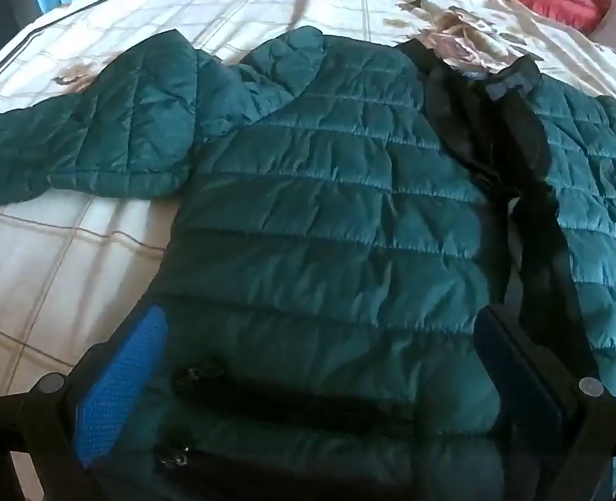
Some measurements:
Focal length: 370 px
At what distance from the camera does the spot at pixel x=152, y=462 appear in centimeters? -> 13.8 cm
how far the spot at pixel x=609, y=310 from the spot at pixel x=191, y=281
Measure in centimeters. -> 24.9 cm
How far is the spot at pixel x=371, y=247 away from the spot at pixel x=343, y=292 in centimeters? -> 3.2 cm
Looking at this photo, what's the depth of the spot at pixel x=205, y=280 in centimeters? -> 19.3 cm
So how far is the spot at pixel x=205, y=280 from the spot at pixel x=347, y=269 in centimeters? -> 7.6 cm
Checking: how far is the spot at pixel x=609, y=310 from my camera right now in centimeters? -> 17.3 cm
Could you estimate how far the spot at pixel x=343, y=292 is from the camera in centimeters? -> 18.8 cm
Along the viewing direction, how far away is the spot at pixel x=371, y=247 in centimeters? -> 20.2 cm
